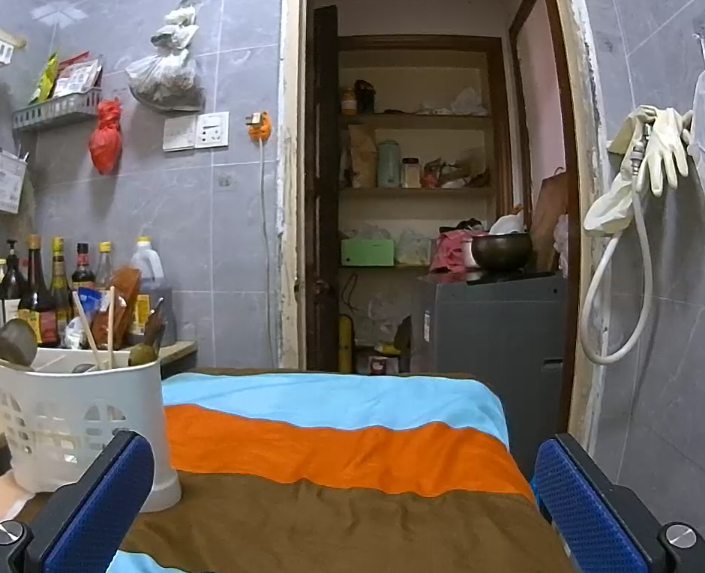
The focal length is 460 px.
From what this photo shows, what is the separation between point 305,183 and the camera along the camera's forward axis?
108.7 centimetres

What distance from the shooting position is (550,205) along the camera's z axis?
1.564 m

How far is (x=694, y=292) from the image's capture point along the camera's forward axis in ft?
2.346

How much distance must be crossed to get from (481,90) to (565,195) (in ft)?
3.469

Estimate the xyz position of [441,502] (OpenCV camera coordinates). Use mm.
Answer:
(77, 183, 356)

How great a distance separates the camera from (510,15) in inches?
76.55

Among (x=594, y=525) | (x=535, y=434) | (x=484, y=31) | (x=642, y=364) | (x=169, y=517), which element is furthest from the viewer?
(x=484, y=31)

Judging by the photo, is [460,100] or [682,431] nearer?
[682,431]

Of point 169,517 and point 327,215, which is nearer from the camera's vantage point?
point 169,517

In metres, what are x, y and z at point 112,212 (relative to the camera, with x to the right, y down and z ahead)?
(-0.612, -0.194, 1.058)

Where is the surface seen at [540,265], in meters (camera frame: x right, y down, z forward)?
(0.654, -0.078, 1.515)

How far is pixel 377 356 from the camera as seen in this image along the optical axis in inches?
85.06

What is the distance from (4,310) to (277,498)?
92.1 cm

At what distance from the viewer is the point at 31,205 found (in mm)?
1044

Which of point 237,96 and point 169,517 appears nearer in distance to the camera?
point 169,517

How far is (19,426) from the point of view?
32.0cm

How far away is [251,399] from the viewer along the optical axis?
60.6 centimetres

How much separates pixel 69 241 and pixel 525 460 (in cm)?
153.1

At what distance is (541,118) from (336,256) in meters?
1.061

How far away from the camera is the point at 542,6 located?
59.72 inches

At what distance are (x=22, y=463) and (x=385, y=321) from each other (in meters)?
2.015

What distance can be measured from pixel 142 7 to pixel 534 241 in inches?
58.84

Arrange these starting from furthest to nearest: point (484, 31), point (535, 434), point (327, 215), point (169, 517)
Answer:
1. point (484, 31)
2. point (327, 215)
3. point (535, 434)
4. point (169, 517)
